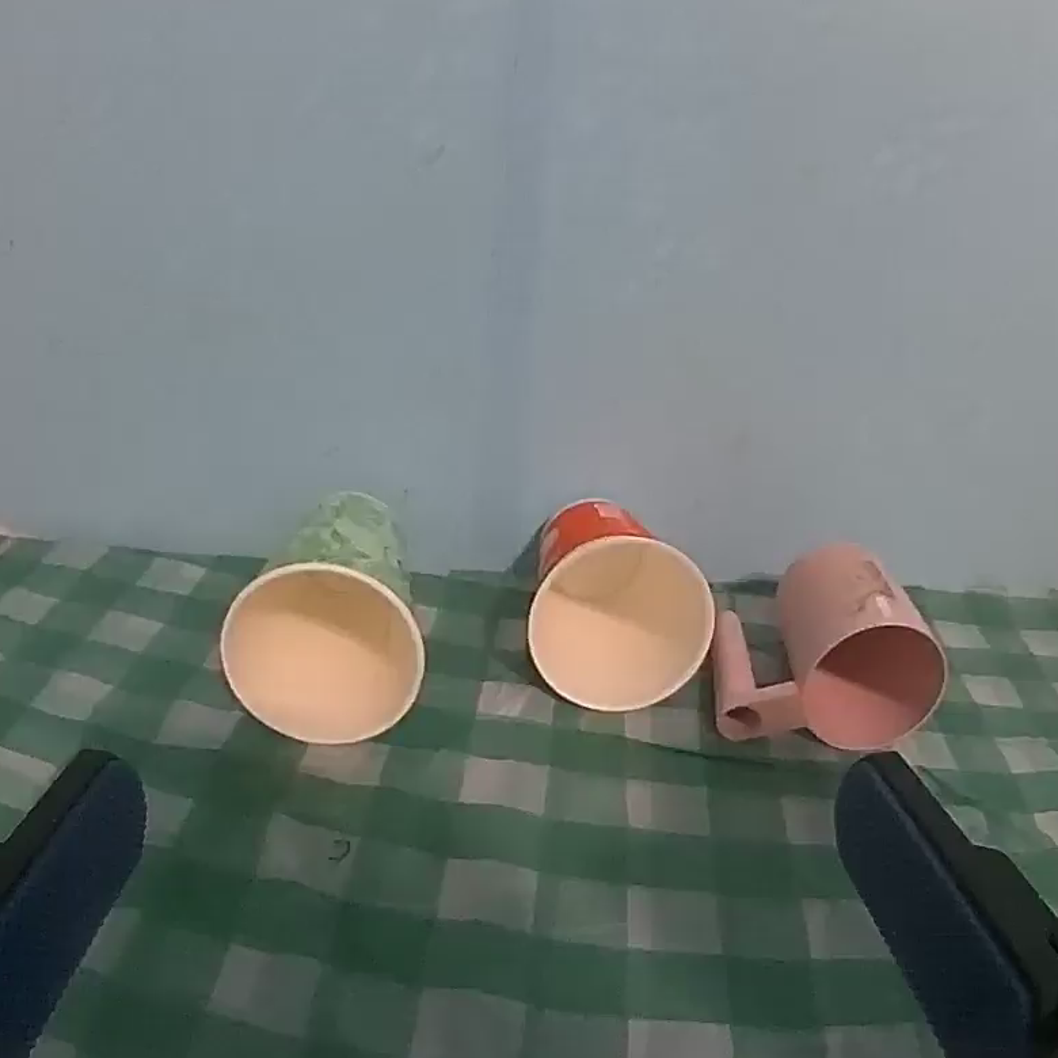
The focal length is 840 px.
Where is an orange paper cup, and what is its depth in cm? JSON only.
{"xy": [623, 616], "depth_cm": 42.2}
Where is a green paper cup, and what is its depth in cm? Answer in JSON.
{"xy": [322, 647], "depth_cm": 39.7}
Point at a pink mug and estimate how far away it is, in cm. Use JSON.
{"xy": [886, 689], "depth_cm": 39.1}
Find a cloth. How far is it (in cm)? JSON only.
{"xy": [525, 1013], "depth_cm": 24.1}
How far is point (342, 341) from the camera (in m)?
0.447
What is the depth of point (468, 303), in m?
0.438
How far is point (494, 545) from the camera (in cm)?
50.0
